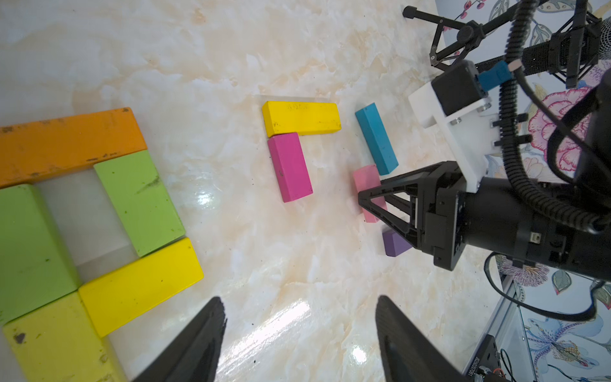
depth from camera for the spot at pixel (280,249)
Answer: Approximately 8.1 inches.
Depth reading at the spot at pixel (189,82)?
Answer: Approximately 6.9 inches.
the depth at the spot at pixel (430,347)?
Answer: Approximately 2.7 inches.
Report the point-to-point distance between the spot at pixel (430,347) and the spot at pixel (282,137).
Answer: Approximately 6.9 inches.
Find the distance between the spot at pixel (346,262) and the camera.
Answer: Approximately 9.9 inches.
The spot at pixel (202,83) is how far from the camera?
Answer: Approximately 7.1 inches.
